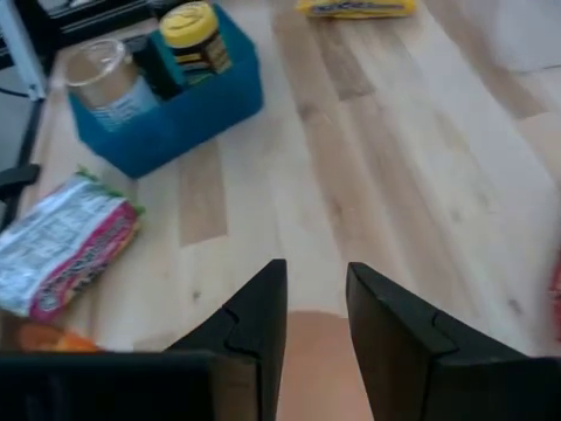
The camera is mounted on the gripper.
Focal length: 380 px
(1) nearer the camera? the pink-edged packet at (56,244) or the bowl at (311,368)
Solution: The bowl.
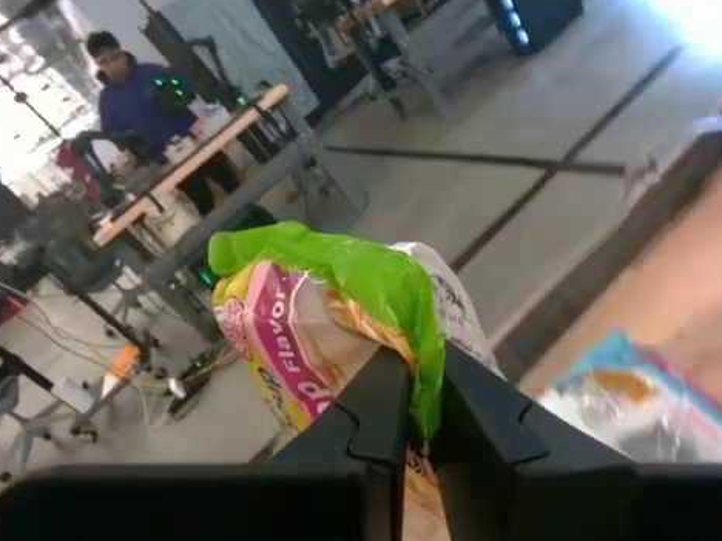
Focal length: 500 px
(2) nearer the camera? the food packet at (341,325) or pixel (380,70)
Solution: The food packet at (341,325).
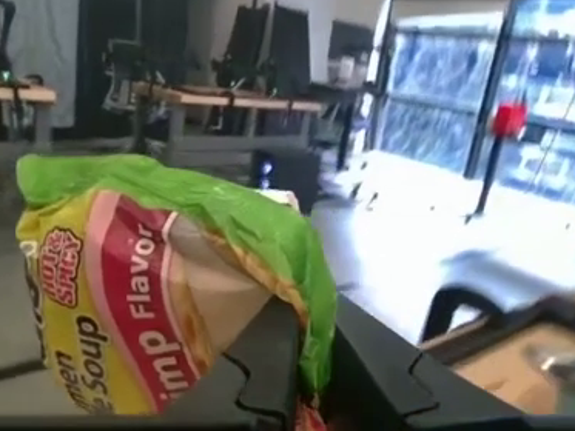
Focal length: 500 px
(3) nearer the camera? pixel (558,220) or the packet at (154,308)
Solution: The packet at (154,308).
